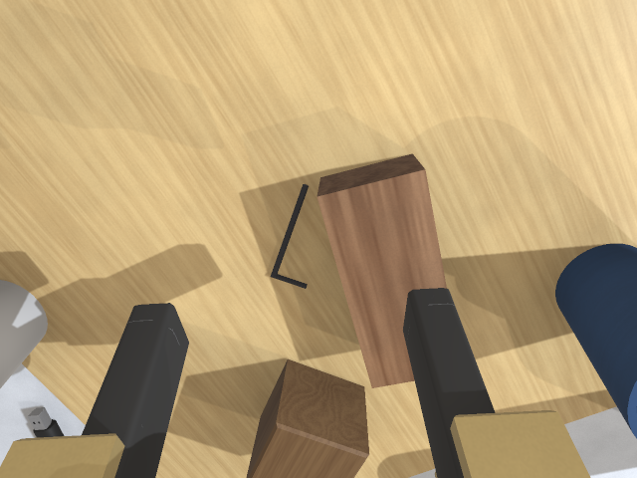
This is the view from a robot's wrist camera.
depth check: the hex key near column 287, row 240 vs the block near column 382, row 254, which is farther My answer is the hex key.
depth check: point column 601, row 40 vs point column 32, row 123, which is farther My answer is point column 32, row 123.
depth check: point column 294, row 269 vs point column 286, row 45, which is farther My answer is point column 294, row 269.
